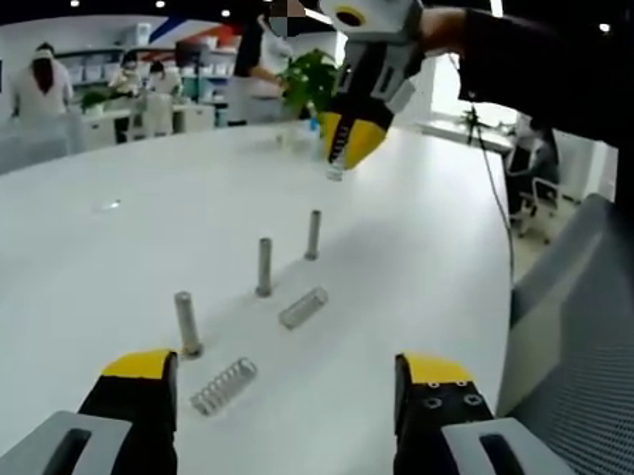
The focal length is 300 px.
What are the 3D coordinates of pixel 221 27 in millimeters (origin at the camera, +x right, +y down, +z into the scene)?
(-1591, -3611, 4042)

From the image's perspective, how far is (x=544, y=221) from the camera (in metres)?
2.933

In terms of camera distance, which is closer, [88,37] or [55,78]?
[55,78]

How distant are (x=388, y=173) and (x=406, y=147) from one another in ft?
1.800

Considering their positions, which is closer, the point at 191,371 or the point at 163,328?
the point at 191,371

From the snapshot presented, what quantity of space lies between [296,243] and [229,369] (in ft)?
0.702

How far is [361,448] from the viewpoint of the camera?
0.155 meters

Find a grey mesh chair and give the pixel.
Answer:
(609, 332)

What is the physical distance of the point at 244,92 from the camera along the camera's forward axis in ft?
4.612

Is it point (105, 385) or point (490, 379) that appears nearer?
point (105, 385)

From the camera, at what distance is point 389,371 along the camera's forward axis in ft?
0.712

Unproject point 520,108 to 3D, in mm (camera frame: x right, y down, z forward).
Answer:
(236, -140, 260)

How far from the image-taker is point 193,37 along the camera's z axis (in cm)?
381.8

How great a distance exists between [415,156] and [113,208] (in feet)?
3.287

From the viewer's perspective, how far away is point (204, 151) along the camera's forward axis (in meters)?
0.836

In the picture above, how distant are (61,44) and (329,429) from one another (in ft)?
17.030

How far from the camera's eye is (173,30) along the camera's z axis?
3.543m

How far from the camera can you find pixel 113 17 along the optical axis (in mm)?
2847
